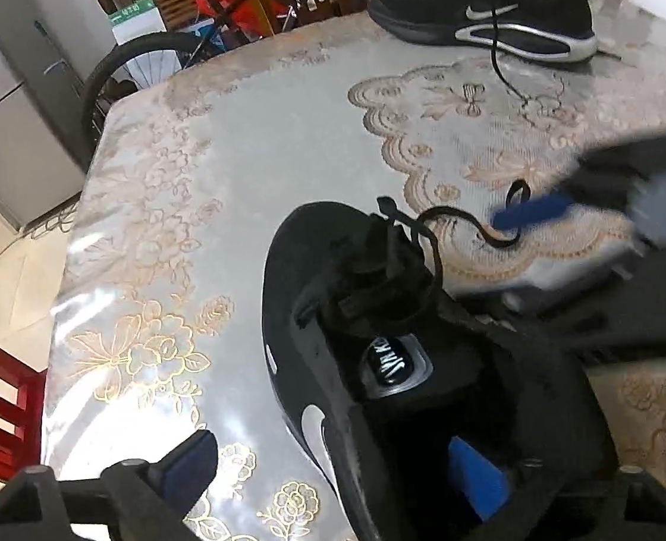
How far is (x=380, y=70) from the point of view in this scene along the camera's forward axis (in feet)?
1.552

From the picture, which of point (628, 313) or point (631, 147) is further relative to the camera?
point (631, 147)

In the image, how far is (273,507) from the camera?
0.215 meters

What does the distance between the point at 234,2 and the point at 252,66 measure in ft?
3.351

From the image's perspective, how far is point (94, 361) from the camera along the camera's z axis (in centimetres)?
30.7

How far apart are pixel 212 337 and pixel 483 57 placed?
424mm

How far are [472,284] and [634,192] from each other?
0.127 metres

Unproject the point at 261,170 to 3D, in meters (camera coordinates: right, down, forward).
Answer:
(-0.065, -0.092, 0.397)

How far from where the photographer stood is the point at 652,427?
191 millimetres

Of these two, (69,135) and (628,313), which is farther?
(69,135)

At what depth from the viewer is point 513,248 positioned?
0.285 metres

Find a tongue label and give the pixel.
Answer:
[398,362]

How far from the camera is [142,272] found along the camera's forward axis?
0.353m

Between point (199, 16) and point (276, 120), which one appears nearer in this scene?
point (276, 120)

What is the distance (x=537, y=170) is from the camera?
0.326 meters

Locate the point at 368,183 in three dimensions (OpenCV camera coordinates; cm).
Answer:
(2.9, -7.1, 35.3)

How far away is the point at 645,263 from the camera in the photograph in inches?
5.45

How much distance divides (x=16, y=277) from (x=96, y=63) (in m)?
1.150
